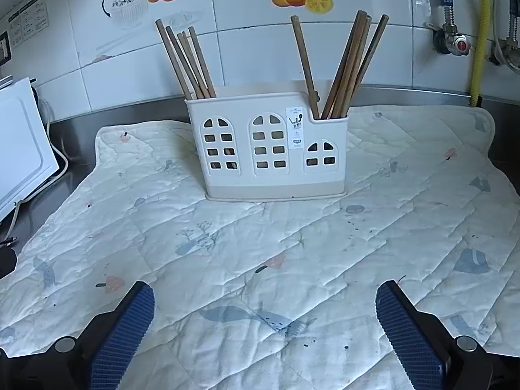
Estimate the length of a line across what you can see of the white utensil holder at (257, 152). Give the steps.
Real size ≈ 18.9 cm
Edge pixels: (196, 146), (346, 136)
Apparent size = √((346 − 196)² + (146 − 136)²) = 150 px
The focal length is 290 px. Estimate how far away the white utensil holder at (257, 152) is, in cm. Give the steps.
Distance from the camera = focal length × real size ÷ apparent size = 290 × 18.9 ÷ 150 = 36.5 cm
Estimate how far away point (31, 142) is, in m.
0.49
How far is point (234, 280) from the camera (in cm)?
28.2
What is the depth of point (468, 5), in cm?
31.7
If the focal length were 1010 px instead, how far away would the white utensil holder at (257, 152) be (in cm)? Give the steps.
Distance from the camera = focal length × real size ÷ apparent size = 1010 × 18.9 ÷ 150 = 127.3 cm
